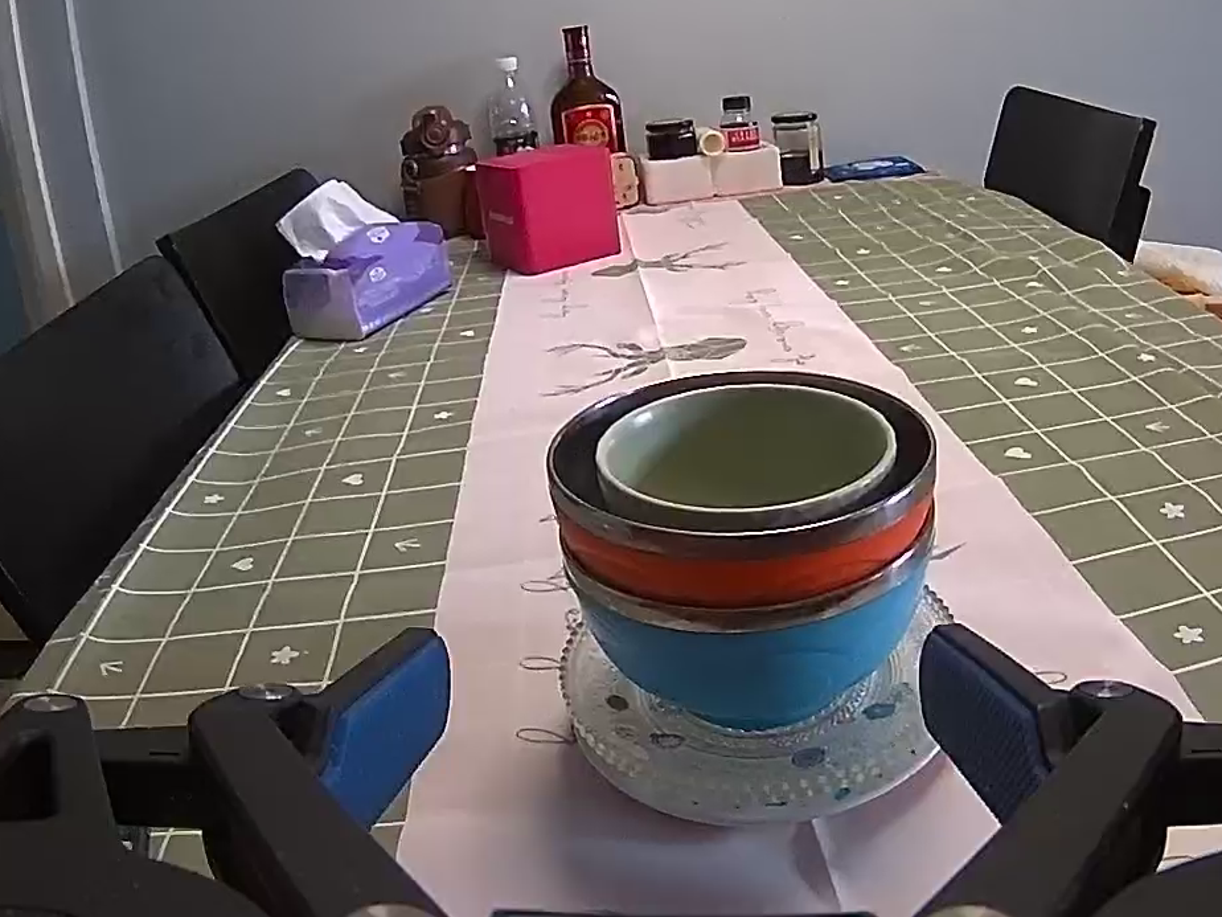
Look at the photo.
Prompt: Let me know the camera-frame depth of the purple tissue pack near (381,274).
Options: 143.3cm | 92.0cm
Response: 92.0cm

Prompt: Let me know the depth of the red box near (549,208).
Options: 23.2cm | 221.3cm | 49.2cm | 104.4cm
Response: 104.4cm

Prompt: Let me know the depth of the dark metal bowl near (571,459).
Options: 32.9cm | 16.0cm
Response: 32.9cm

